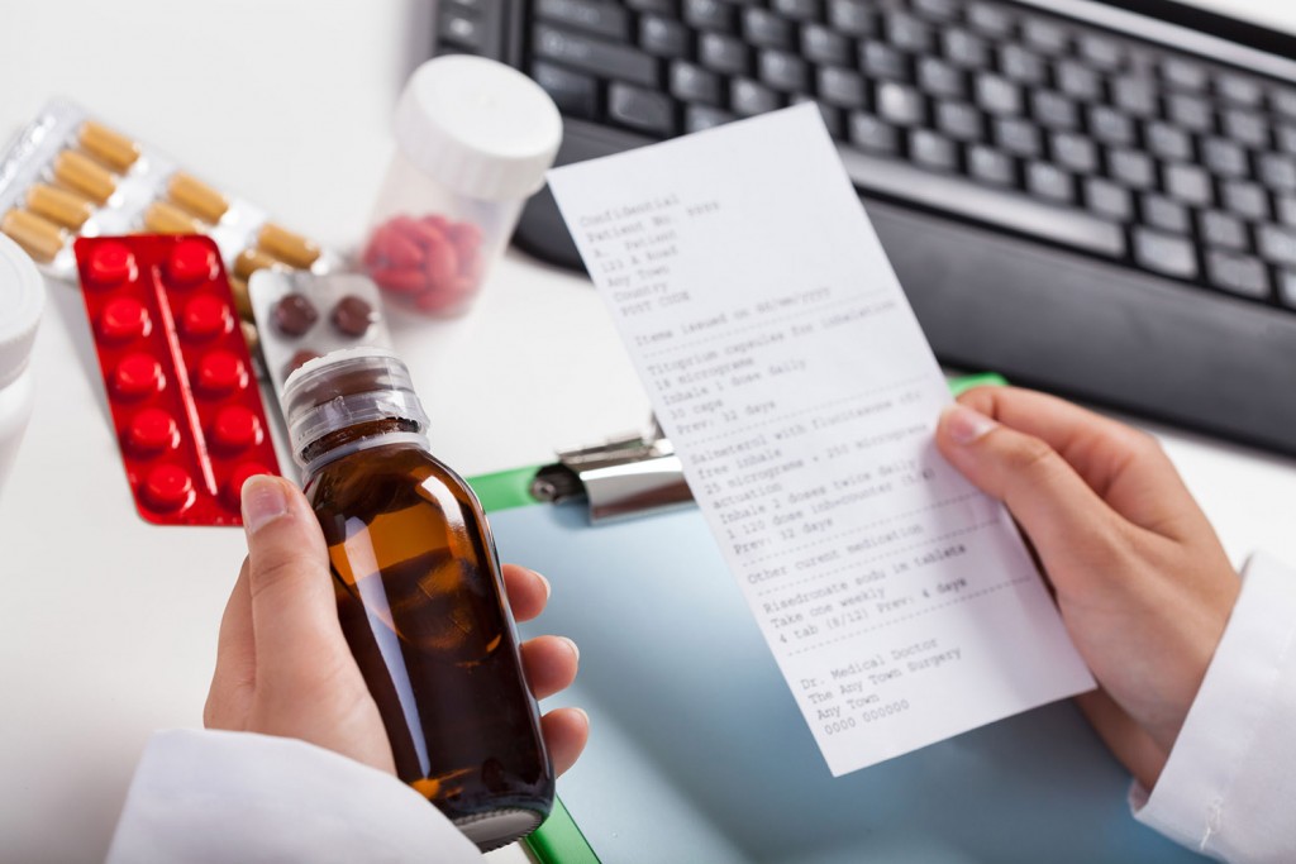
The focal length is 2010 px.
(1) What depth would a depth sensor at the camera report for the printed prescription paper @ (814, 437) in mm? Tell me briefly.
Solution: Maybe 604 mm.
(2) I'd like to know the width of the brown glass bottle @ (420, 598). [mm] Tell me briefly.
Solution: Looks like 41 mm.
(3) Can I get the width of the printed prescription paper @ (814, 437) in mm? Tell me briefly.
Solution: About 82 mm across.
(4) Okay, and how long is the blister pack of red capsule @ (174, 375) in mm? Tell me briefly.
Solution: About 89 mm, I think.
